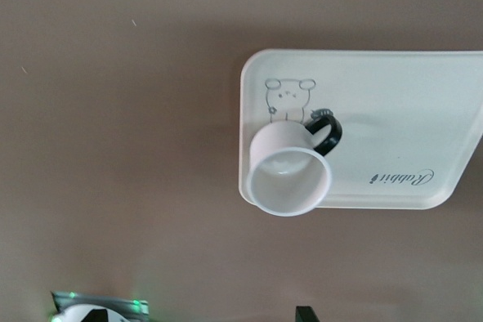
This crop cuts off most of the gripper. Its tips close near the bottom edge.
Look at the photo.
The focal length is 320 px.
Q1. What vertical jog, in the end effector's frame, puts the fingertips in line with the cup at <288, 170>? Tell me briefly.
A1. It's 2.8 in up in the gripper's frame.

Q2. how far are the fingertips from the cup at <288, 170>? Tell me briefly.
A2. The cup at <288, 170> lies roughly 12.4 in from the fingertips.

